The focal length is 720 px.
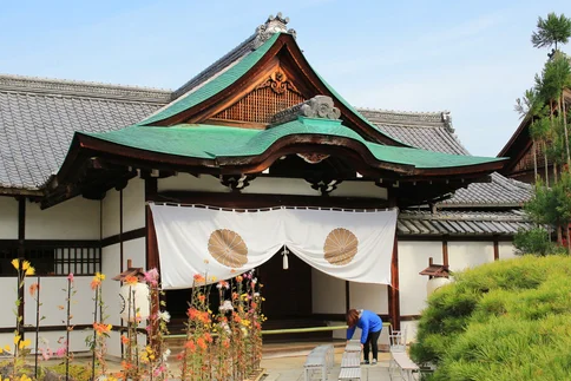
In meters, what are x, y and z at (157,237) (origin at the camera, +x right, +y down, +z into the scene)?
(-2.13, 0.79, 12.05)

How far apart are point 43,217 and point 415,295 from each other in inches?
301

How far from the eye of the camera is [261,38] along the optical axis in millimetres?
15577

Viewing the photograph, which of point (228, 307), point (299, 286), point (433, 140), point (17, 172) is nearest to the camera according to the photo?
point (228, 307)

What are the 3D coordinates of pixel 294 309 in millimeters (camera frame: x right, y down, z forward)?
(202, 2721, 16475)

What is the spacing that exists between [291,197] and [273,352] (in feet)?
9.57

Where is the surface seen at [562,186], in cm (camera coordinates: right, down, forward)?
(567, -7, 1473)

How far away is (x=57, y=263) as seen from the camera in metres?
14.5

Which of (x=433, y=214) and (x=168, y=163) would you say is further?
(x=433, y=214)

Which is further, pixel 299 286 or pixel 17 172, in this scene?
pixel 299 286

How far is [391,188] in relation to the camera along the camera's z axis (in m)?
14.5

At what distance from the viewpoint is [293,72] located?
570 inches

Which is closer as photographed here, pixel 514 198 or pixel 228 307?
pixel 228 307

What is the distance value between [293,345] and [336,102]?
4.88 meters

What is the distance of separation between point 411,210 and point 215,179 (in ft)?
16.5

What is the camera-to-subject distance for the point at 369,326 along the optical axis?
1164 centimetres

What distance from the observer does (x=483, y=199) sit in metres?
17.5

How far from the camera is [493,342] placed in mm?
4114

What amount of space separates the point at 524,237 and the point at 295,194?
5.19 meters

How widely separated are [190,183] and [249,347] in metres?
3.48

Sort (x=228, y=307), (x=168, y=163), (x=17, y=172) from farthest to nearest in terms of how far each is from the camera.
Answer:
(x=17, y=172)
(x=168, y=163)
(x=228, y=307)

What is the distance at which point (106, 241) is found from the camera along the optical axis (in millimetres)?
14493

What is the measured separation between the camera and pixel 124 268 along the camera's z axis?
1346cm
